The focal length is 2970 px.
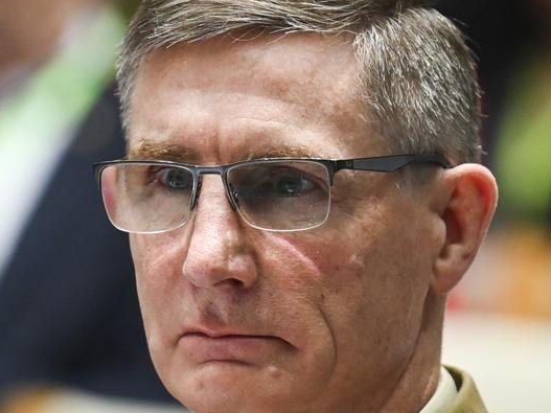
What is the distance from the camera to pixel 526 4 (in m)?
10.6

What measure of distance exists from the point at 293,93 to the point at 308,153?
0.33ft

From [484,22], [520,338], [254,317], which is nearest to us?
[254,317]

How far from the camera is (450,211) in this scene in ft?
16.4

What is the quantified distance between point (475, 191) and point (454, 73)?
0.20 m

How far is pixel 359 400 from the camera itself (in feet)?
15.9

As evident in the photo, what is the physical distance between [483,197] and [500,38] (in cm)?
571

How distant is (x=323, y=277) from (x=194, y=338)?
230 mm

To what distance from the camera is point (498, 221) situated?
9.38 m

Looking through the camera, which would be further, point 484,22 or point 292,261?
point 484,22

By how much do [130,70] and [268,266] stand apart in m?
0.59

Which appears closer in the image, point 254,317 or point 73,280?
point 254,317

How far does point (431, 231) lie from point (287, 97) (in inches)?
15.3

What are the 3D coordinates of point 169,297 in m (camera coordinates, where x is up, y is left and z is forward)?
(-0.15, 0.17, 4.81)

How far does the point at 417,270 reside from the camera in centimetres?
487

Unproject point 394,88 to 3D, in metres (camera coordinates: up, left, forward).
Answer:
(0.19, -0.19, 4.80)

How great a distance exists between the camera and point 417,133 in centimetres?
483

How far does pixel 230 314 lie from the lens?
15.2ft

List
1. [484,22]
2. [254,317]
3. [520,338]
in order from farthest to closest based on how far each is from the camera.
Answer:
1. [484,22]
2. [520,338]
3. [254,317]

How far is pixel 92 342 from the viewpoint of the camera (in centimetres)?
930

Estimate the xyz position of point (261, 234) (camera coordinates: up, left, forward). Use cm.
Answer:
(-4, 2, 467)

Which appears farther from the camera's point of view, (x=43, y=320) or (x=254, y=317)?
(x=43, y=320)

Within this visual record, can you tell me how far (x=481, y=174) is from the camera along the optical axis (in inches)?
195
